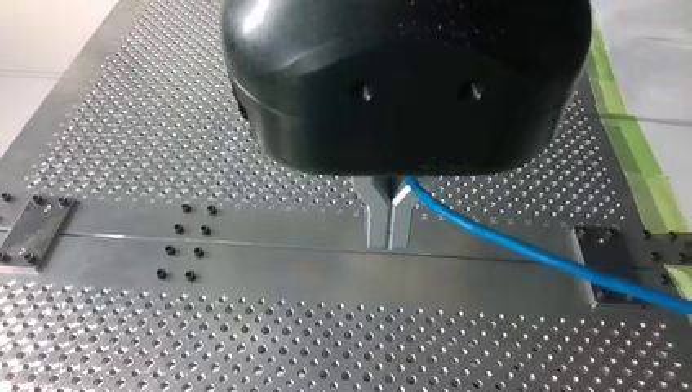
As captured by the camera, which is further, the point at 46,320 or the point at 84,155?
the point at 84,155

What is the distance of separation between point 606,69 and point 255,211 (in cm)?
59.3

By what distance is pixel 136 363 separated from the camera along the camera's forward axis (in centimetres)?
45.6

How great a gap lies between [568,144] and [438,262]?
0.275 m

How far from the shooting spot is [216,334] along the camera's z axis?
47.7cm

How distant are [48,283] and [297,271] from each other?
0.254m

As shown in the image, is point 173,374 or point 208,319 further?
point 208,319

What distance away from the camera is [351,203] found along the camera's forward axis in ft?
1.934

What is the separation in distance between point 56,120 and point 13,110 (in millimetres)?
1115

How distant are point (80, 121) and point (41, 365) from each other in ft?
1.155

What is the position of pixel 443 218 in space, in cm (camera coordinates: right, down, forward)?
(10.6, 0.7, 57.6)

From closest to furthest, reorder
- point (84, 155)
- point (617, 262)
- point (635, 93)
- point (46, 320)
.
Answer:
point (46, 320), point (617, 262), point (84, 155), point (635, 93)

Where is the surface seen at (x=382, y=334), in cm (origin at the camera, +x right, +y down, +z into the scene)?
(3.0, 11.8, 48.0)

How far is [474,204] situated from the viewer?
23.29 inches

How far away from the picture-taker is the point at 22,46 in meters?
1.494

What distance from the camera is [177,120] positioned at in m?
0.679

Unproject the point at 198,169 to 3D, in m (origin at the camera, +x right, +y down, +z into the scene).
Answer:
(-0.191, -0.053, 0.619)

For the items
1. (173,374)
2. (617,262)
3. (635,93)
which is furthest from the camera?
(635,93)

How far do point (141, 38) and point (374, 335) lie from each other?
63.5 centimetres

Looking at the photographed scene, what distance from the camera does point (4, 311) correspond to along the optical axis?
48.7cm

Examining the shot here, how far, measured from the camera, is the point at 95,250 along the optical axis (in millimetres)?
536

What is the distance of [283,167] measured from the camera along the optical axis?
627 mm

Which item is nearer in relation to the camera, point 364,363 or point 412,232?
point 364,363
